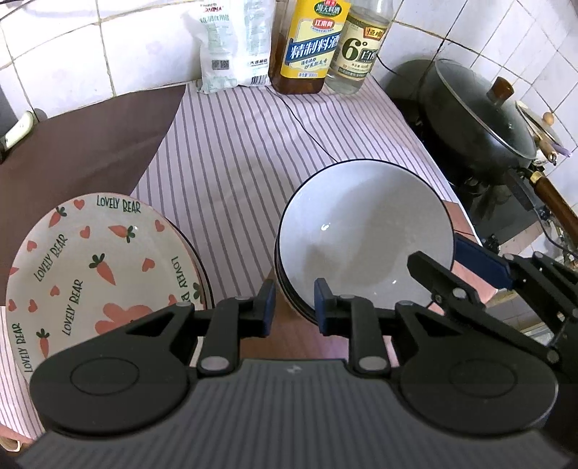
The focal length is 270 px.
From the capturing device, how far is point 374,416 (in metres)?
0.042

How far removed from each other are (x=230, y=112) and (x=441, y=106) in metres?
0.314

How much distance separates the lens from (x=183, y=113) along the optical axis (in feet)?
1.024

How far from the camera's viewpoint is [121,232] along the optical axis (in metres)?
0.201

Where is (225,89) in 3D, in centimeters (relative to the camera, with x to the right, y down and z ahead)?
(-9.4, -18.9, 34.4)

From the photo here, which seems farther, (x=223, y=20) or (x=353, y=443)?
(x=223, y=20)

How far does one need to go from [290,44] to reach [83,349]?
0.362 m

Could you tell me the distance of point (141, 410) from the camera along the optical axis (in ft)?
0.129

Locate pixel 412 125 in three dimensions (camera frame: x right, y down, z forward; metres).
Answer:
(0.225, -0.181, 0.445)

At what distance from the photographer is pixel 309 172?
12.06 inches

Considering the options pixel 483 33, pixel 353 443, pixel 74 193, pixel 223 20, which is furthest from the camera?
pixel 483 33

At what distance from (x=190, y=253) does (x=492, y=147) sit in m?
0.410

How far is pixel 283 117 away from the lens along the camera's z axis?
340 mm

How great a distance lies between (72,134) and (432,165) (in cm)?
52.6

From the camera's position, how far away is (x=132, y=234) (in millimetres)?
202

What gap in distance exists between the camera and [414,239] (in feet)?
0.577
